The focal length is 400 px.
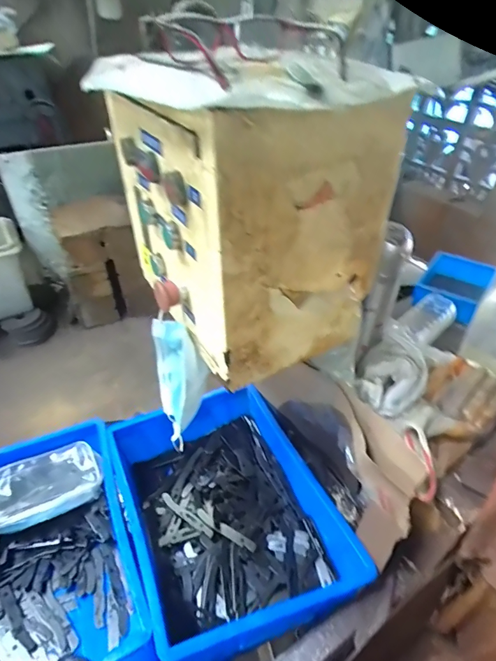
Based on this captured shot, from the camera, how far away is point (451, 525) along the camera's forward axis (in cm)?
49.7

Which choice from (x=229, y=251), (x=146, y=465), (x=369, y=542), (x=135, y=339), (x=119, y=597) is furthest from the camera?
(x=135, y=339)

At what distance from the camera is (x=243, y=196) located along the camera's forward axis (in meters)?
0.311

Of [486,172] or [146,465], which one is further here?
[486,172]

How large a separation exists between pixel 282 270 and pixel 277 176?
9.3 cm

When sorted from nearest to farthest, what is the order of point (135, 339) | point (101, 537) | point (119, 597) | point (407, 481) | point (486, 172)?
point (407, 481) → point (119, 597) → point (101, 537) → point (135, 339) → point (486, 172)

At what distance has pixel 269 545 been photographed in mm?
653

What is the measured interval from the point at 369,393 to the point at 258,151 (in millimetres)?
362

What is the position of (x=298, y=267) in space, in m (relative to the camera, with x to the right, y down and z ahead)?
(0.050, -0.063, 0.394)

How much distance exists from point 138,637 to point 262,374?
0.348m

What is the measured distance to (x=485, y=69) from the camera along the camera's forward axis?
210.0cm

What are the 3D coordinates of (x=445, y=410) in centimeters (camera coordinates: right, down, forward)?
(27.0, 10.9, 53.9)

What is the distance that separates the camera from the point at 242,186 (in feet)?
1.002

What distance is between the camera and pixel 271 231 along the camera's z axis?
0.344 meters

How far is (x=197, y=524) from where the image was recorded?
676 millimetres

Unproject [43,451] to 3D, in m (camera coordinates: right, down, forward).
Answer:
(-0.374, 0.221, 0.724)

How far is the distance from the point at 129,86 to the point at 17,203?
6.958 feet

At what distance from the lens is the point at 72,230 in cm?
237.0

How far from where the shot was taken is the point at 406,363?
1.785ft

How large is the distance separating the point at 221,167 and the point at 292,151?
65 mm

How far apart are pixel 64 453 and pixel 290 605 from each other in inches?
18.73

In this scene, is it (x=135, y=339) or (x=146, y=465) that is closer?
(x=146, y=465)
